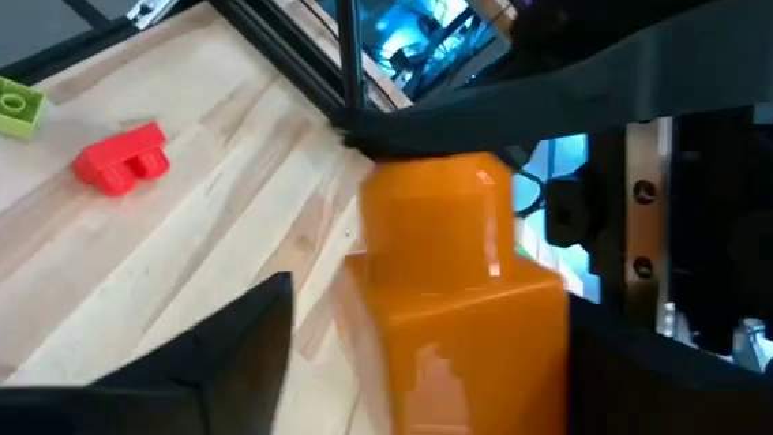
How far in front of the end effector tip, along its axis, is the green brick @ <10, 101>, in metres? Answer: 0.225
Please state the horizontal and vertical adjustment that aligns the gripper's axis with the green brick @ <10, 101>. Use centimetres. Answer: left by 26.2, up by 2.5
